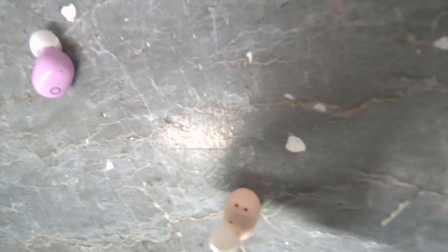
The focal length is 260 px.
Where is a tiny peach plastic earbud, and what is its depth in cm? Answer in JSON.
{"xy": [244, 204], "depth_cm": 11.2}
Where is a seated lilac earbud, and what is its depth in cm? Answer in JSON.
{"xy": [53, 70], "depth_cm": 11.4}
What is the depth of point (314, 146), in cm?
10.2
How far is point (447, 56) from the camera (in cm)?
8.0
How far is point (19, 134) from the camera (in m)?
0.154
